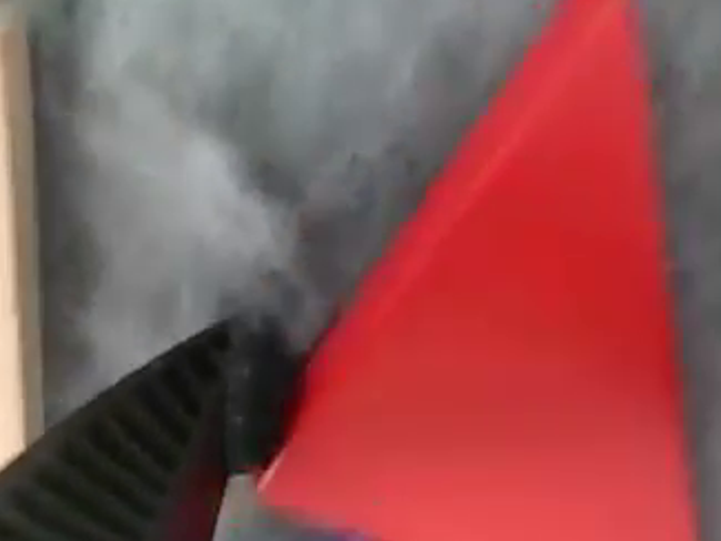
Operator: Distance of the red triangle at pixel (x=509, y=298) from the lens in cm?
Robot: 10.6
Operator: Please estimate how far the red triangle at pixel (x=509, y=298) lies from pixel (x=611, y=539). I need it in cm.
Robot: 3.6
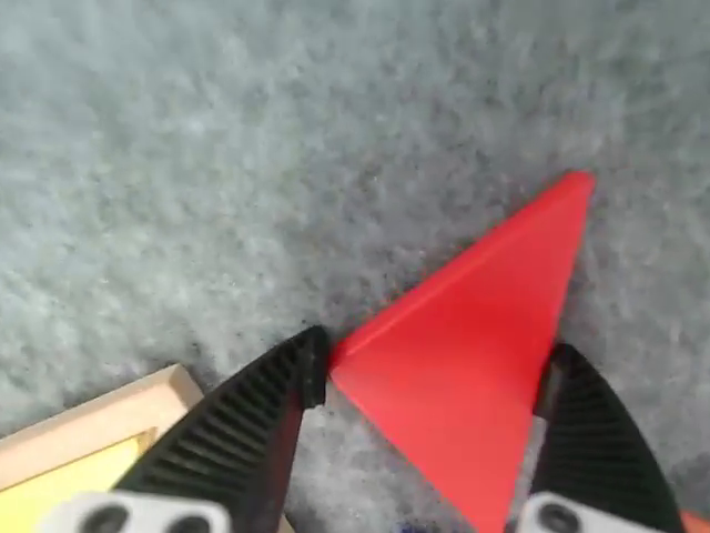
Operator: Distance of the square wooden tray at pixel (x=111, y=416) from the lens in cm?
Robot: 12.0
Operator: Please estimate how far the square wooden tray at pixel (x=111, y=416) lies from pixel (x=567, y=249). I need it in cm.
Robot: 10.9
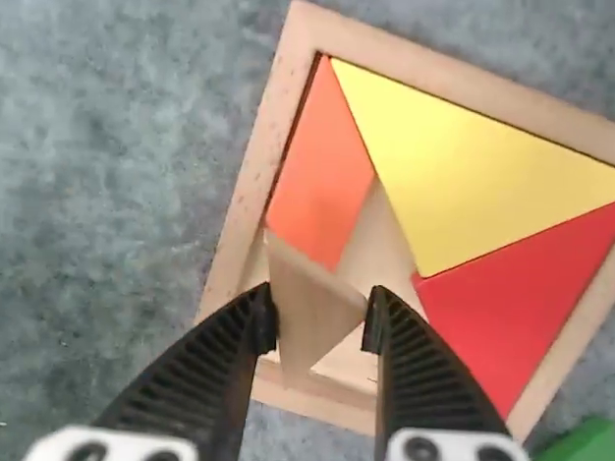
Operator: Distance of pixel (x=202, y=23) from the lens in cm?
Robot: 13.2
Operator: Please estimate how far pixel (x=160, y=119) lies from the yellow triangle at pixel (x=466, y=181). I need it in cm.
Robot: 9.5
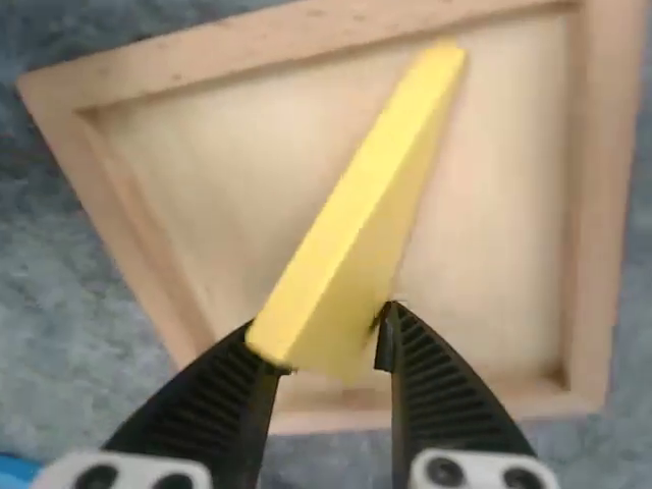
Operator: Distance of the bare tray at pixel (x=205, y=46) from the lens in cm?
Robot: 9.9
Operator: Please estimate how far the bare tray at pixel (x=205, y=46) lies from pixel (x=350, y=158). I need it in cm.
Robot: 4.2
